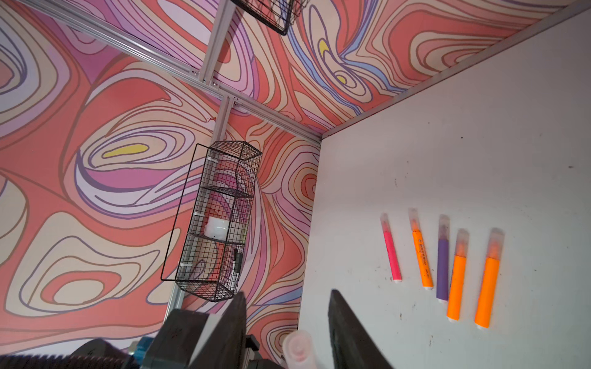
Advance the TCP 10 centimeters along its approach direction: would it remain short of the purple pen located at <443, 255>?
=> Yep
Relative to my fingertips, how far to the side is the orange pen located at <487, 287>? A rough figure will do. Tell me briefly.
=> From here, 31 centimeters to the right.
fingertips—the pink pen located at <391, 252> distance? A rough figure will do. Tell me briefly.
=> 43 centimeters, roughly.
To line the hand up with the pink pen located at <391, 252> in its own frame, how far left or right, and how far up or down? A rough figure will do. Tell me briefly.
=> Shift 24 centimeters to the right and 24 centimeters down.
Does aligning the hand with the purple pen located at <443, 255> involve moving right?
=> Yep
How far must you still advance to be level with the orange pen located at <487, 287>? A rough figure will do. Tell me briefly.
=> It's 14 centimeters.
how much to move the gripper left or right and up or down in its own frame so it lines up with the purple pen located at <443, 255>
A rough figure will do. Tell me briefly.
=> Shift 29 centimeters to the right and 18 centimeters down.
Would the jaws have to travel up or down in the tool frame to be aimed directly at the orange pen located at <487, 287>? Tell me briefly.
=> Shift down.
